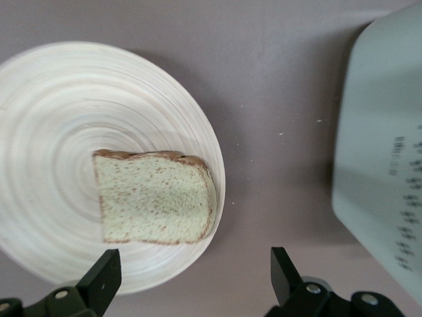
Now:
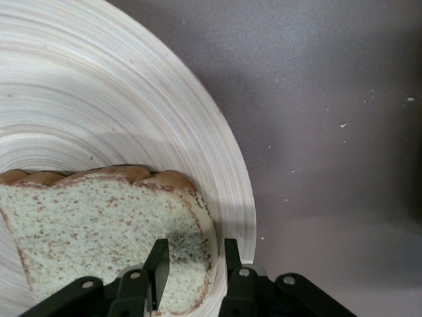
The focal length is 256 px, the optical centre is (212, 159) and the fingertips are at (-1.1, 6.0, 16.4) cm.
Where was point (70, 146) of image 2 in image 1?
[123, 136]
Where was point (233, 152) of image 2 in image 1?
[215, 145]
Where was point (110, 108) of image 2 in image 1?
[150, 116]
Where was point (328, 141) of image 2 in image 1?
[272, 143]
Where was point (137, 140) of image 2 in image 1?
[163, 135]
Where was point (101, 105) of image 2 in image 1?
[145, 114]
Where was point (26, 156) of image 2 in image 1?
[98, 140]
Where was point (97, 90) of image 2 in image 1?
[144, 106]
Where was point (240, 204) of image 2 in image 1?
[218, 179]
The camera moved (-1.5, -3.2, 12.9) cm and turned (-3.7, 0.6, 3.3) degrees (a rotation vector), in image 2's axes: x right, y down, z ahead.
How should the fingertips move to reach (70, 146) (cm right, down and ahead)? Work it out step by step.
Same point in image 1: (123, 136)
Lens distortion: small
Corrected for the turn = (123, 136) rotated by (3.7, -0.6, -3.3) degrees = (118, 124)
Shift in x = 118 - 70 = 48 px
Pixels from centre = 118 - 212 = -94 px
Depth = (focal length * move right - pixels from centre * move ahead) / shift = (256 * (-1.5) - (-94) * 12.9) / 48 = (-384 - (-1212.6)) / 48 = 828.6 / 48 = 17.3 cm
Right of the camera = (x - centre x) * depth / focal length = (70 - 212) * 17.3 / 256 = -9.6 cm
Down from the camera = (y - centre y) * depth / focal length = (146 - 159) * 17.3 / 256 = -0.9 cm
From the fingertips = (right, down, depth) - fingertips = (-9.6, -0.9, 17.3) - (-1.1, 6.0, 16.4) = (-8.5, -6.9, 0.9) cm
Between the fingers? no
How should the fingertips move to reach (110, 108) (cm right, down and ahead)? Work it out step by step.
Same point in image 1: (150, 116)
Lens distortion: small
Corrected for the turn = (150, 116) rotated by (3.7, -0.6, -3.3) degrees = (143, 102)
Shift in x = 143 - 110 = 33 px
Pixels from centre = 143 - 212 = -69 px
Depth = (focal length * move right - pixels from centre * move ahead) / shift = (256 * (-1.5) - (-69) * 12.9) / 33 = (-384 - (-890.1)) / 33 = 506.1 / 33 = 15.3 cm
Right of the camera = (x - centre x) * depth / focal length = (110 - 212) * 15.3 / 256 = -6.1 cm
Down from the camera = (y - centre y) * depth / focal length = (108 - 159) * 15.3 / 256 = -3.0 cm
From the fingertips = (right, down, depth) - fingertips = (-6.1, -3.0, 15.3) - (-1.1, 6.0, 16.4) = (-5.0, -9.0, -1.1) cm
Between the fingers? no
